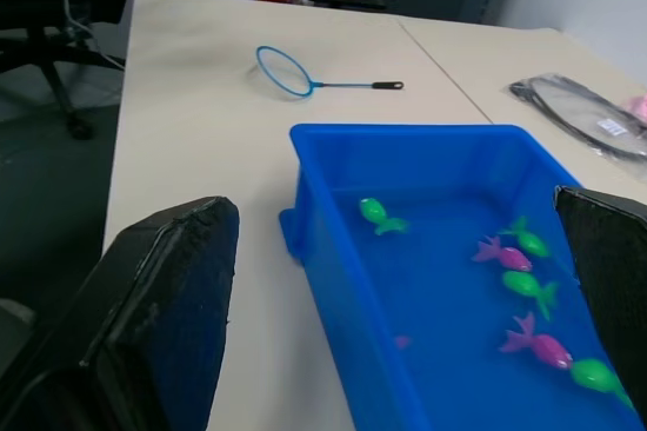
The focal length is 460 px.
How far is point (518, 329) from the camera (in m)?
0.288
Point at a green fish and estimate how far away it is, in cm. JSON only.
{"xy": [519, 282], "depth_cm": 31.2}
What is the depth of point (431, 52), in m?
0.704
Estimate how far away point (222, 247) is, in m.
0.089
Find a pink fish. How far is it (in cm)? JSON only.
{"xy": [547, 350], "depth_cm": 27.6}
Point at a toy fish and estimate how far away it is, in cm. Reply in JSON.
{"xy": [511, 258], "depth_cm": 33.2}
